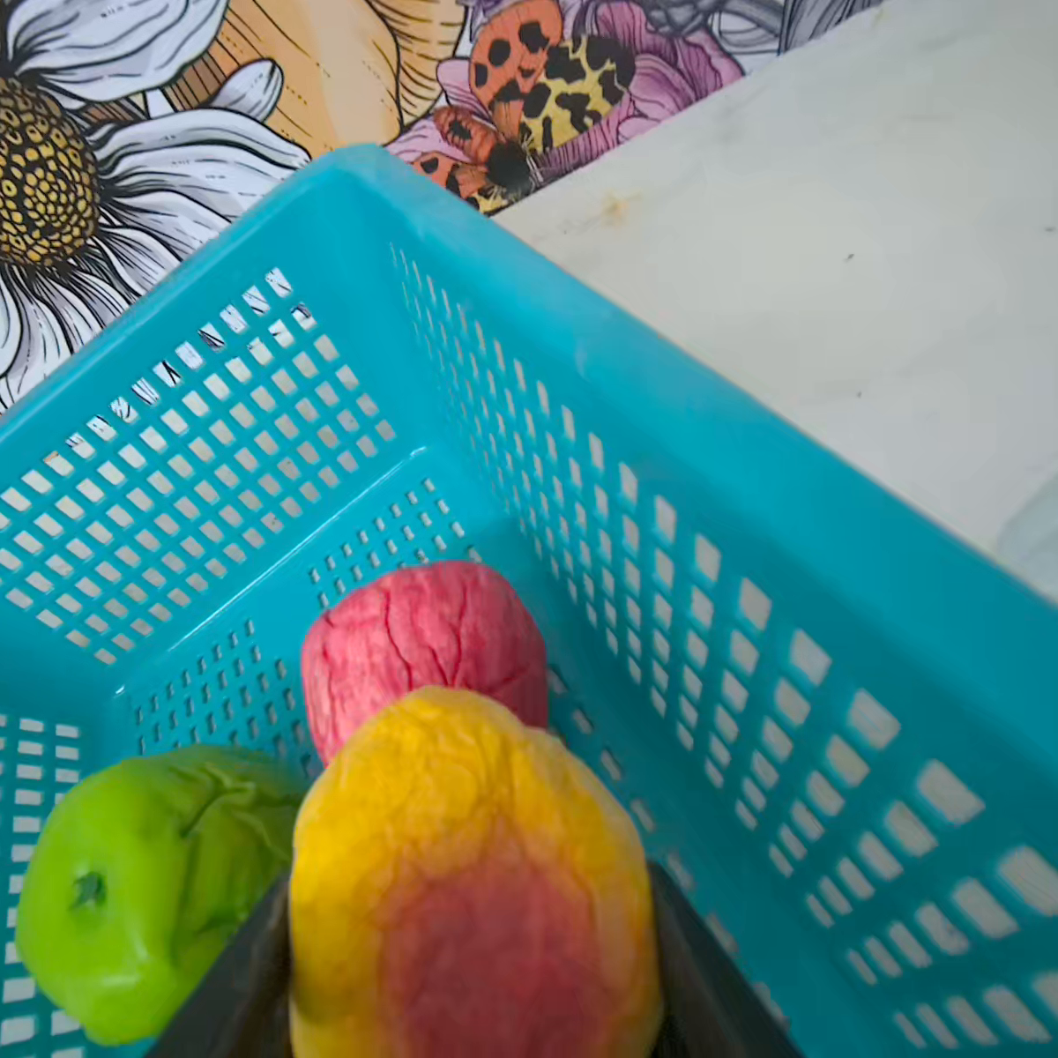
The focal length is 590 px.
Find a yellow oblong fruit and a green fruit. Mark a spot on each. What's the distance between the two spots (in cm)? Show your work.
Yellow oblong fruit: at (473, 942), depth ~ 7.1 cm
Green fruit: at (167, 843), depth ~ 14.3 cm
Difference across the image ~ 7.7 cm
Depth difference = 14.3 - 7.1 = 7.2 cm
Total distance = sqrt(difference across the image**2 + depth difference**2) = sqrt(7.7**2 + 7.2**2) = 10.5 cm
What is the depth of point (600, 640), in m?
0.178
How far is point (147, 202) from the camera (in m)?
0.356
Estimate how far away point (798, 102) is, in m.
0.285
